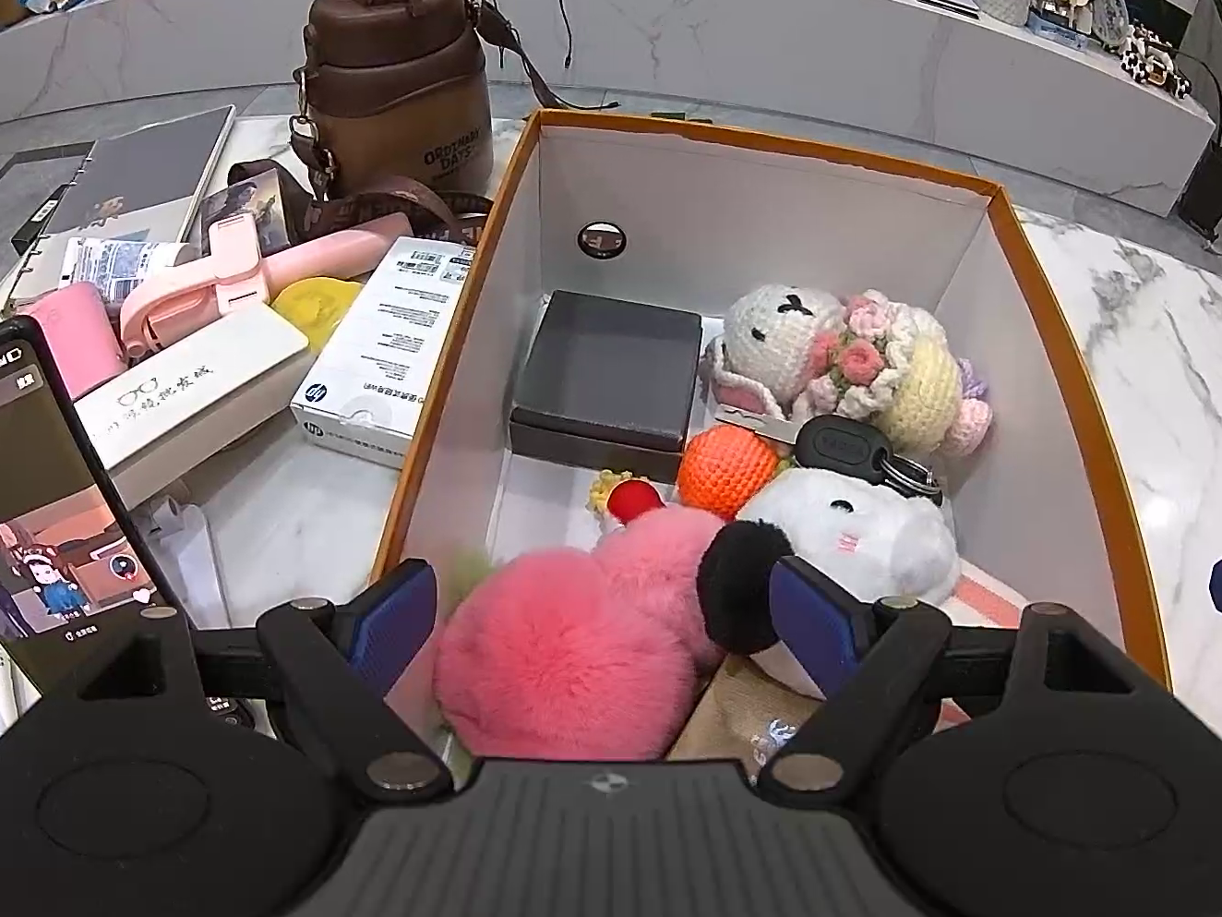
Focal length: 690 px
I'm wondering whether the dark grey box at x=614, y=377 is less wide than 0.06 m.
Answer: No.
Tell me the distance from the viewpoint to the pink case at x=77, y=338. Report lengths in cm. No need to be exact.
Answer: I'd say 29 cm.
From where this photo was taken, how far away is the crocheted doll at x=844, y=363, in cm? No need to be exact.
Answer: It's 25 cm away.
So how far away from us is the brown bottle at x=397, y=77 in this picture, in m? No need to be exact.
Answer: About 0.31 m.
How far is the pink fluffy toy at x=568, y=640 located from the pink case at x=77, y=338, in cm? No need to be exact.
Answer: The distance is about 31 cm.
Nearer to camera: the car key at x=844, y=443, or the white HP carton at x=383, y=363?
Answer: It's the car key.
